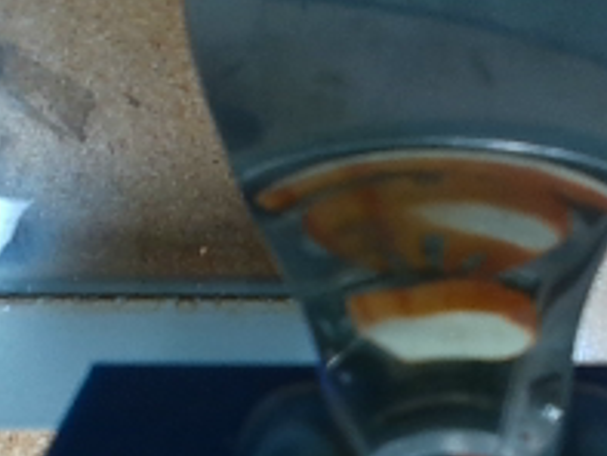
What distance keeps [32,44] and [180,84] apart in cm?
3.3

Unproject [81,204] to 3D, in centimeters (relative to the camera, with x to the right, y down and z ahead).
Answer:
(-5.1, -0.5, 21.9)

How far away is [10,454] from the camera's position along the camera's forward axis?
0.752ft

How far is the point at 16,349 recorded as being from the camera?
0.161m

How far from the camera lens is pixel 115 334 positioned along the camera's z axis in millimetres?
160

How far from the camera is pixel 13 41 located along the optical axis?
0.699 feet

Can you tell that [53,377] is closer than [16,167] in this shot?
Yes

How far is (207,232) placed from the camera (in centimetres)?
21.9

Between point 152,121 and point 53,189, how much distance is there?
28 millimetres

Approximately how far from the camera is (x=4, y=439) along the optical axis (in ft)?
0.750

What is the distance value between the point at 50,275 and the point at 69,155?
28mm

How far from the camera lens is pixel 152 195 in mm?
218

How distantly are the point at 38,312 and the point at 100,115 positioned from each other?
0.067 meters

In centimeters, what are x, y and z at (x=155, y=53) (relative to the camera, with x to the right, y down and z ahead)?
(-3.3, -3.8, 21.3)

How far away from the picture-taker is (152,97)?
0.703 feet

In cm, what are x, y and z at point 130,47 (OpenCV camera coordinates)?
(-3.8, -4.0, 21.3)

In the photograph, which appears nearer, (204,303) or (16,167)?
(204,303)

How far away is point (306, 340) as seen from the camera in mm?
159
